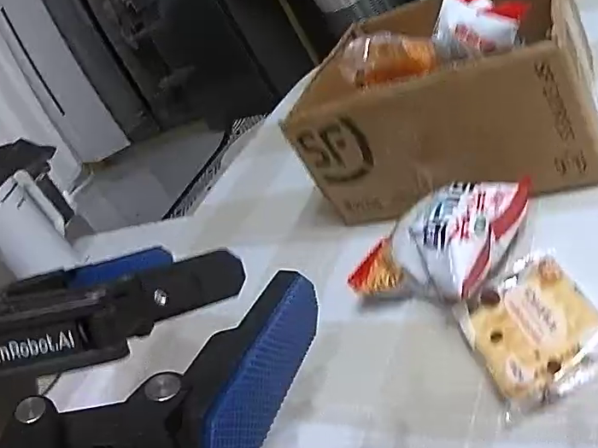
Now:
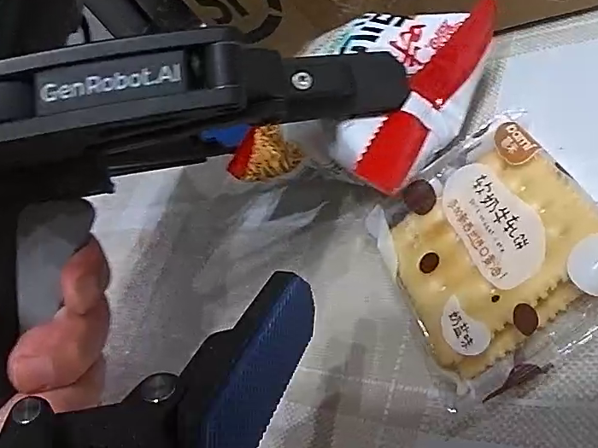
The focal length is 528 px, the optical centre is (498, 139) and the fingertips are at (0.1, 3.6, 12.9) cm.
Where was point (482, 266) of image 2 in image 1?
[529, 338]
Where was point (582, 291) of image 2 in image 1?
[587, 355]
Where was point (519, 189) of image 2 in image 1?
[552, 297]
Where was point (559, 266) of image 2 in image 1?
[574, 341]
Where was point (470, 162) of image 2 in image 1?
[522, 280]
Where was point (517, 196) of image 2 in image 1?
[550, 300]
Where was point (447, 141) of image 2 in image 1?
[497, 263]
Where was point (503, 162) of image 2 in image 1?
[542, 281]
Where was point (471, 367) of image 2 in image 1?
[519, 393]
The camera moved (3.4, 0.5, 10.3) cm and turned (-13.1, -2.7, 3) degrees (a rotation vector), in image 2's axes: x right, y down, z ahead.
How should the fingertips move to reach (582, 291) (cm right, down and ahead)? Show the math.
In image 1: (587, 355)
Lens distortion: too large to triangulate
Estimated depth ≈ 12.0 cm
Right of the camera ≈ 2.0 cm
Down from the camera ≈ 3.6 cm
Offset = (right, down, depth) - fingertips = (2.0, 3.6, 12.0) - (0.1, 3.6, 12.9) = (1.9, 0.0, -0.9) cm
Would the fingertips close on that exact spot? yes
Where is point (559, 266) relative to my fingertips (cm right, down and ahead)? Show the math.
In image 1: (574, 341)
Lens distortion: too large to triangulate
Estimated depth ≈ 12.5 cm
Right of the camera = (x - centre x) × depth / focal length = (559 - 498) × 12.5 / 528 = 1.4 cm
Down from the camera = (y - centre y) × depth / focal length = (266 - 139) × 12.5 / 528 = 3.0 cm
Offset = (right, down, depth) - fingertips = (1.4, 3.0, 12.5) - (0.1, 3.6, 12.9) = (1.3, -0.6, -0.4) cm
Would the fingertips close on that exact spot? yes
